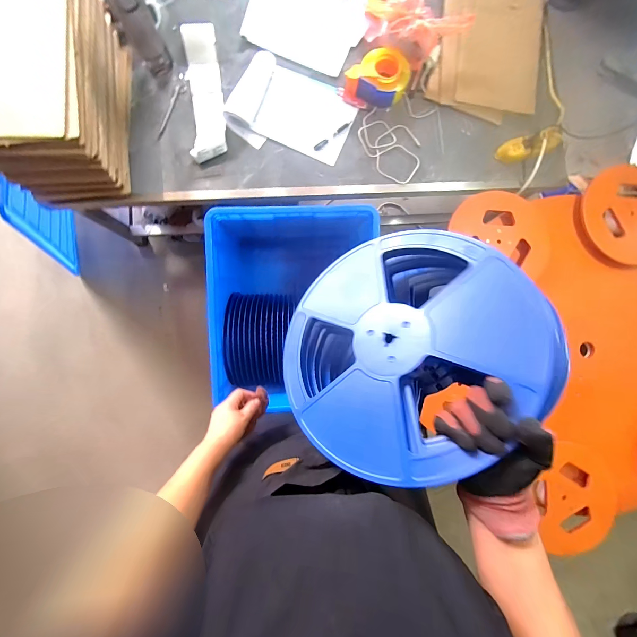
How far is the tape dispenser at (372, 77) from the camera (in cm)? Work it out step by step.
Edge pixels: (344, 77), (410, 77)
Real size across the line of sight ≈ 19.1 cm
Apparent size = 410 − 344 = 66 px
Focal length ≈ 300 px
Distance from the camera = focal length × real size ÷ apparent size = 300 × 19.1 ÷ 66 = 86.8 cm
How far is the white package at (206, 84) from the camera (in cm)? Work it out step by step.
Edge pixels: (198, 22), (210, 160)
Real size across the line of sight ≈ 39.1 cm
Apparent size = √((210 − 198)² + (160 − 22)²) = 139 px
Distance from the camera = focal length × real size ÷ apparent size = 300 × 39.1 ÷ 139 = 84.4 cm
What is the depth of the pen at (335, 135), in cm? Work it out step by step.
Edge pixels: (314, 150), (350, 122)
Real size across the line of sight ≈ 13.3 cm
Apparent size = √((350 − 314)² + (150 − 122)²) = 46 px
Distance from the camera = focal length × real size ÷ apparent size = 300 × 13.3 ÷ 46 = 86.7 cm
